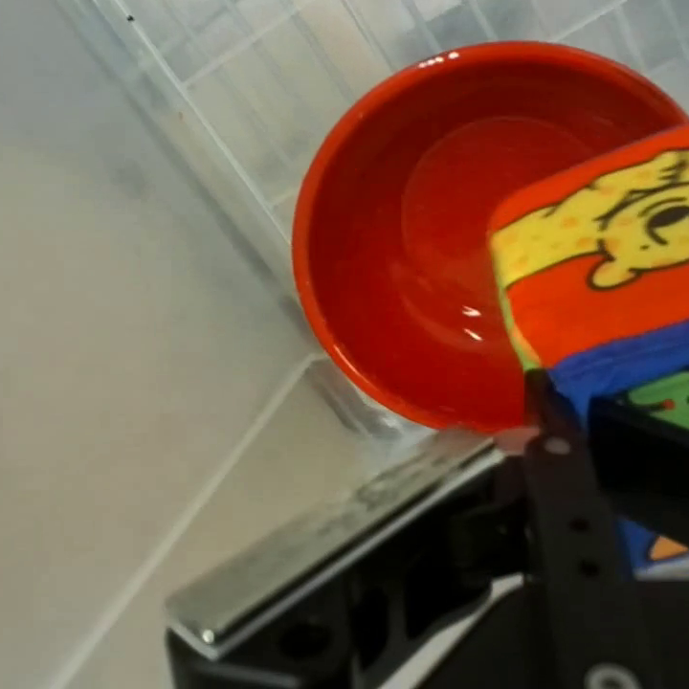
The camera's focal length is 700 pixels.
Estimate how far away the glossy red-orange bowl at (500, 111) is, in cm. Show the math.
Real span ~ 15.0 cm
Opposite edges: (363, 389), (553, 44)
Apparent span = sqrt((553 - 363)**2 + (389 - 44)**2) = 394 px
Distance = focal length * real span / apparent span = 700 * 15.0 / 394 = 26.6 cm
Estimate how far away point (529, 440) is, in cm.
12.0
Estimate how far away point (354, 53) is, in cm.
27.8
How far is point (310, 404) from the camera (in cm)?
34.7
